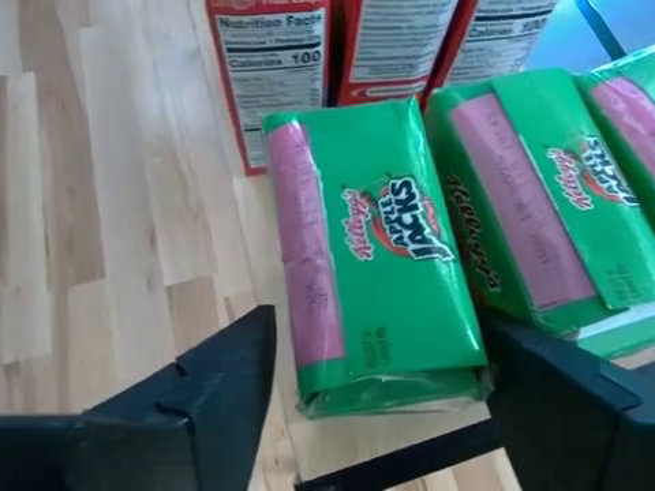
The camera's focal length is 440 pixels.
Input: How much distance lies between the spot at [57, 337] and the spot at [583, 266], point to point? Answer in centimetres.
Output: 36.6 cm
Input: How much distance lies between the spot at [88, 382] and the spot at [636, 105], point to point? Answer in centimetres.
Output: 36.5 cm
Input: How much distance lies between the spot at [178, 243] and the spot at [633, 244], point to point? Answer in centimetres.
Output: 34.1 cm
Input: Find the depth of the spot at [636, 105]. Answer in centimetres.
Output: 11.5 cm
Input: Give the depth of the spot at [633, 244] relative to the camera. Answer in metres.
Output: 0.094 m
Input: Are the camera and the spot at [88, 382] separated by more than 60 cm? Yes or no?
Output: no
